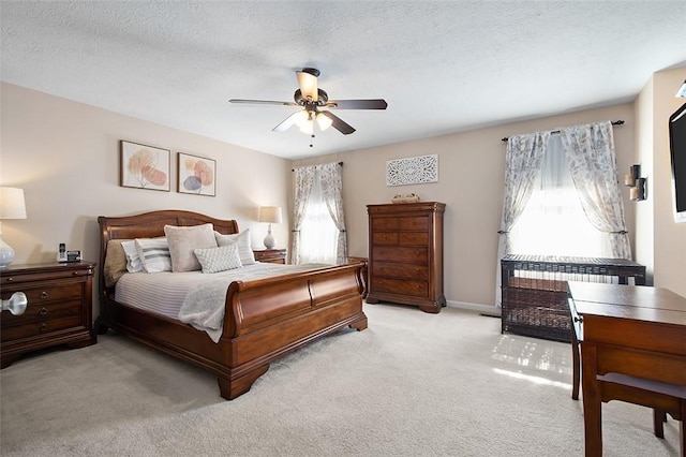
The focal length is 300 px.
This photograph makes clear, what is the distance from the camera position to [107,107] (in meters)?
3.60

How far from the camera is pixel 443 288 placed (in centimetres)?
462

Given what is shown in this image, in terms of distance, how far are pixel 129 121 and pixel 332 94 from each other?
2.67 m

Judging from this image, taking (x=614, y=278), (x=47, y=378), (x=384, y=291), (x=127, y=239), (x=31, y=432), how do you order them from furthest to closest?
(x=384, y=291), (x=127, y=239), (x=614, y=278), (x=47, y=378), (x=31, y=432)

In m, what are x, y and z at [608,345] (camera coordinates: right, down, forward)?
(1.12, 0.49, 1.28)

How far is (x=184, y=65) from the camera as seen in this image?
105 inches

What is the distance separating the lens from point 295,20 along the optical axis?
82.0 inches

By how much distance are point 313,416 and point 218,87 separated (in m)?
3.05

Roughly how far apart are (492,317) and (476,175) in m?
1.96

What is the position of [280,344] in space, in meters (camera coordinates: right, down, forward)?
(-0.52, 0.97, 2.53)

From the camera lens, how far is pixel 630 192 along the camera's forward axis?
3.04m

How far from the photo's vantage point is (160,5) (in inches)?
76.5

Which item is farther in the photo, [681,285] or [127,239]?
[127,239]

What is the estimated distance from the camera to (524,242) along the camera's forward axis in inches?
157

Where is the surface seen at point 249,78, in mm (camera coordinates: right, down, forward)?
(-890, -1419, 2883)

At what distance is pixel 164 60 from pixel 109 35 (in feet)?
1.28

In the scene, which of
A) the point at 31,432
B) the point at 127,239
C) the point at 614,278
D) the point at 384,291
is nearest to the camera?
the point at 31,432

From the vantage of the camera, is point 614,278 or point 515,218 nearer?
point 614,278

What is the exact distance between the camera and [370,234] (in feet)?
15.6

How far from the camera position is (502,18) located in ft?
6.75

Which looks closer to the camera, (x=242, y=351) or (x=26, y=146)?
(x=242, y=351)

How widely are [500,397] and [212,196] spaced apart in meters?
4.46

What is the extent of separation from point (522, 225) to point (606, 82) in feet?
5.72
